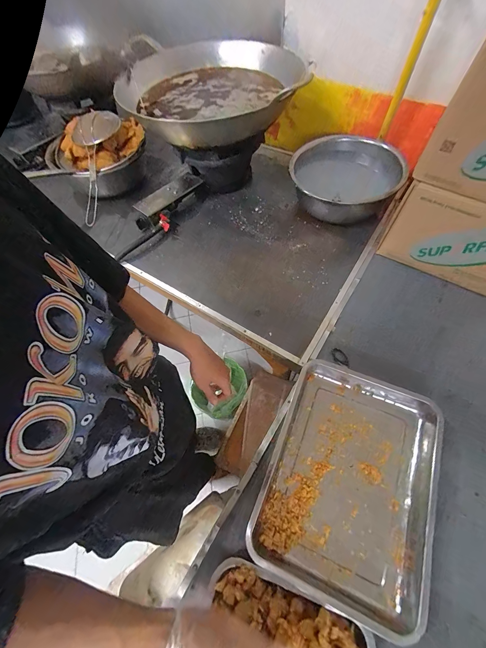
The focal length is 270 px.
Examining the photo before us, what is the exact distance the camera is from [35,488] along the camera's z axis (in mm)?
212

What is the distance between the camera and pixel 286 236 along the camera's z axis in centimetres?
86.8

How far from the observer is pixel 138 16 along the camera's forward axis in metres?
1.10

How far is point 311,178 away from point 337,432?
87.8 cm

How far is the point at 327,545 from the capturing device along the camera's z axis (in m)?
0.49

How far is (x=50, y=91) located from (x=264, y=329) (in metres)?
1.25

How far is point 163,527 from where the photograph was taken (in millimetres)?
461

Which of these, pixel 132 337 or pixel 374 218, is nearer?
pixel 132 337

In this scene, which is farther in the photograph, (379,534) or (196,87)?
(196,87)

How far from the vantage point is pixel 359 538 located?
49.6 cm

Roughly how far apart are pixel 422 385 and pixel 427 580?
347mm

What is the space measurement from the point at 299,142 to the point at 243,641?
144.8 centimetres

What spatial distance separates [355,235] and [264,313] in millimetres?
402

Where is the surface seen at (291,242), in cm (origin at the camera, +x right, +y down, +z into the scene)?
(15.3, -25.5, 85.2)

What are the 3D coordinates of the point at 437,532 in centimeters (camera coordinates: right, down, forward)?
(35.6, 38.1, 49.6)

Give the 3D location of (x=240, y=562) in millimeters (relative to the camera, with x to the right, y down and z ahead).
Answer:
(-4, 403, 459)

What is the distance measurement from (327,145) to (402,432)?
92.8 centimetres

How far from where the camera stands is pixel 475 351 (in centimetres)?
67.8

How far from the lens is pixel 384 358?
25.56 inches

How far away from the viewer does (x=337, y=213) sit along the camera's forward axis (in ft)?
2.84

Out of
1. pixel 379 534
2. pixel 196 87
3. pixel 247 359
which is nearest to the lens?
pixel 379 534

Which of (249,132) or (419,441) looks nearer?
(419,441)

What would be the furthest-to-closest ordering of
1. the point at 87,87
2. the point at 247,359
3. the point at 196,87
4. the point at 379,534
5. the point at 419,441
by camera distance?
the point at 247,359 > the point at 87,87 > the point at 196,87 > the point at 419,441 > the point at 379,534
